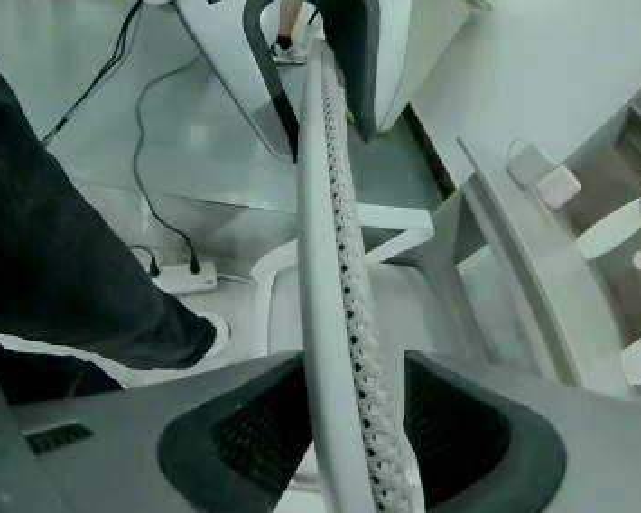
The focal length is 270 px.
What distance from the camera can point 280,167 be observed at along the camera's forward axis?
2.874ft

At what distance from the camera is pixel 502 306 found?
0.786 metres

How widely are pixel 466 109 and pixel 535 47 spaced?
40.7cm

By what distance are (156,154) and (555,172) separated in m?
1.096

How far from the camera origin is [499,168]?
520 mm

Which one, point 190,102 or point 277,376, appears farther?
point 190,102

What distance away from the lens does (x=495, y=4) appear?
0.783 metres

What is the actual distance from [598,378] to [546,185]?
46.5 cm

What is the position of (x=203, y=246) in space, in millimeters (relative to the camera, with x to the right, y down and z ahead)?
(-389, -27, 887)

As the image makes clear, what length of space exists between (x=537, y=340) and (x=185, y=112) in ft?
3.805

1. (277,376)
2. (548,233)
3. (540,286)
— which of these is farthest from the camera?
(548,233)

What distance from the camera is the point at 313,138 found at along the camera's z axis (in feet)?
0.333

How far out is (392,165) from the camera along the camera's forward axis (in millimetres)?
1163

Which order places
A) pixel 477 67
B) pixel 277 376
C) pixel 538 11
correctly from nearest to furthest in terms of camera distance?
1. pixel 277 376
2. pixel 538 11
3. pixel 477 67

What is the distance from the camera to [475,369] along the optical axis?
0.237 ft

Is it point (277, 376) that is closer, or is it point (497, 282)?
point (277, 376)

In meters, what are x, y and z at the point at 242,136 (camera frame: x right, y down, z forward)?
(-0.278, -0.407, 0.882)

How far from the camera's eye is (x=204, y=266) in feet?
2.912

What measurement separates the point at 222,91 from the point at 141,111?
13.06 inches

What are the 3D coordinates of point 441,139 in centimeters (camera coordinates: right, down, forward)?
(59.0, -57.3, 117.2)

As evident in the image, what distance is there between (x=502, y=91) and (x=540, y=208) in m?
0.689

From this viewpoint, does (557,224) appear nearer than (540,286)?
No

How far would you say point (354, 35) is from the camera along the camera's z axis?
4.22 inches
